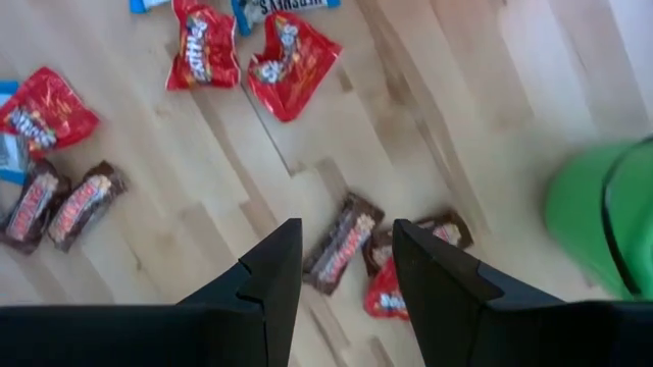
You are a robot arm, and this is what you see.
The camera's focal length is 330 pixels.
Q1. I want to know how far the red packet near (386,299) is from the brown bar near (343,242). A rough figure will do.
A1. 7 cm.

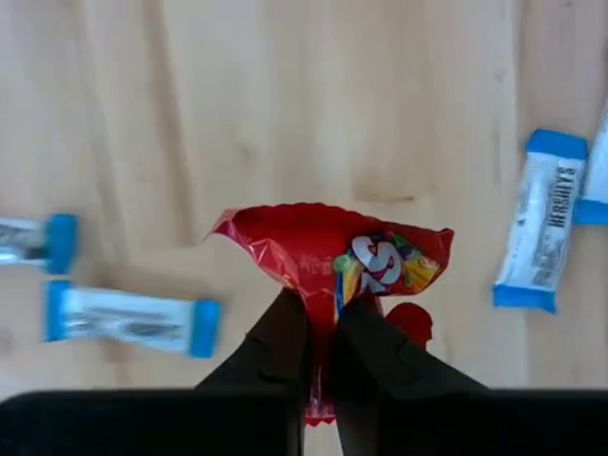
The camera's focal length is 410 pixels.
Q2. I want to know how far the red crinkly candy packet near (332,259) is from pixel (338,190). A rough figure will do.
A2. 14 cm.

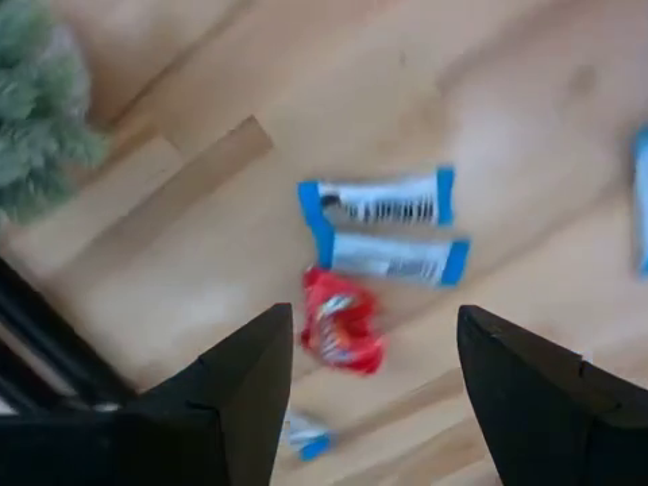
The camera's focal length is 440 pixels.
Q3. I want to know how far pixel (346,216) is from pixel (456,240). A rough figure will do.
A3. 7 cm.

